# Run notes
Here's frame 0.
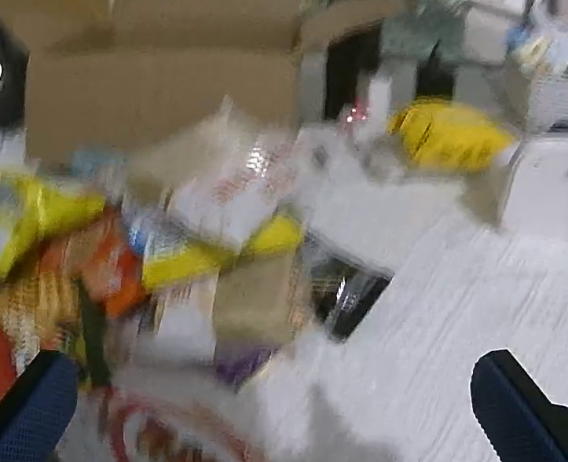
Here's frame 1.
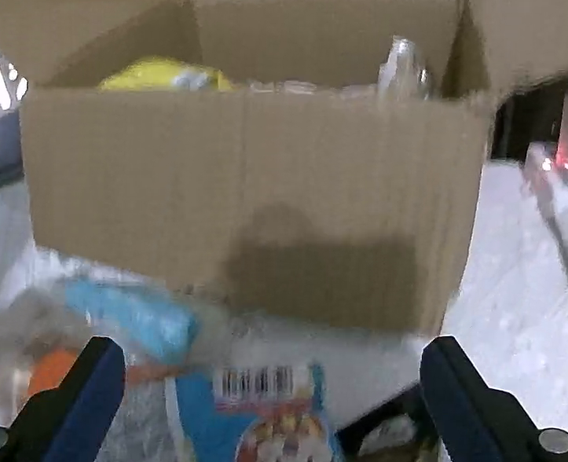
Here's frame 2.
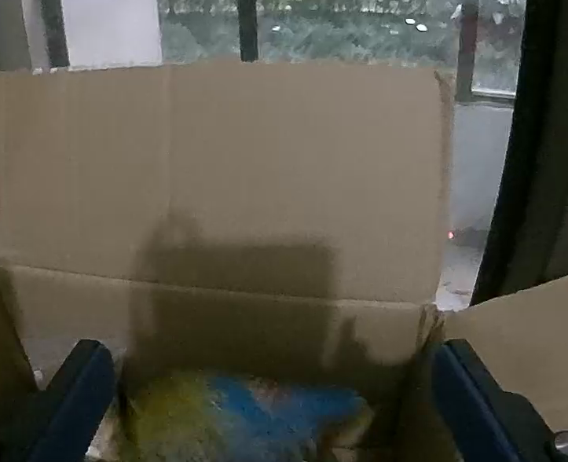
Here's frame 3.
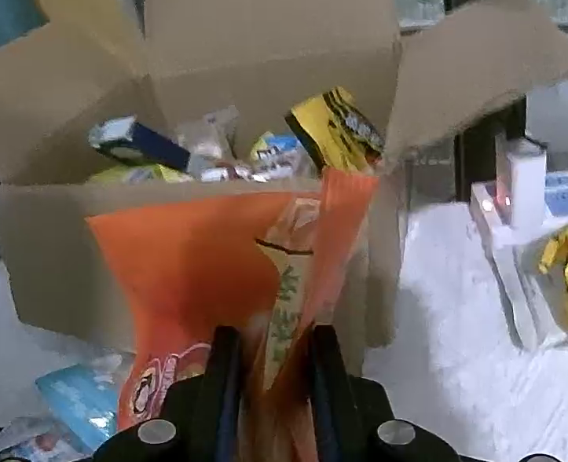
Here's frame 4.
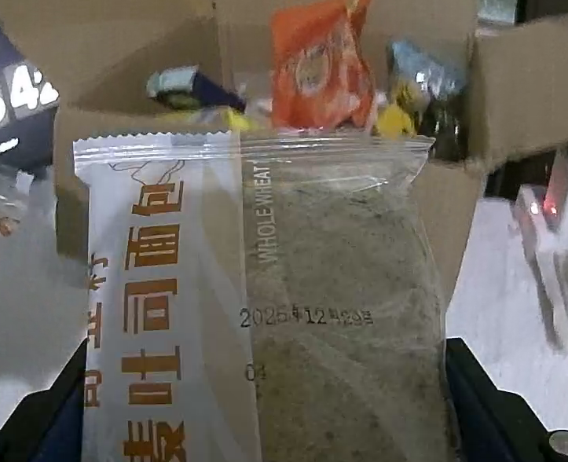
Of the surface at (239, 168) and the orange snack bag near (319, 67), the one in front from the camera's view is the surface at (239, 168).
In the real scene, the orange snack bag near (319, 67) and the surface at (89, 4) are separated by 20.4 cm, point to point.
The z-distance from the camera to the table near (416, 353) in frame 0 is 28.8 cm.
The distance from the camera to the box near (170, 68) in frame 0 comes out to 41.1 cm.
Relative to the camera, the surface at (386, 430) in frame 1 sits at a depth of 19.8 cm.
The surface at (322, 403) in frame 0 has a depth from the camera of 25.8 cm.
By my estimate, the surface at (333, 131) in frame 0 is 59.9 cm from the camera.
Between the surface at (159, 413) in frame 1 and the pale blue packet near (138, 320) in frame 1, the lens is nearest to the surface at (159, 413) in frame 1.
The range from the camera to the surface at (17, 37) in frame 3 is 41.8 cm.
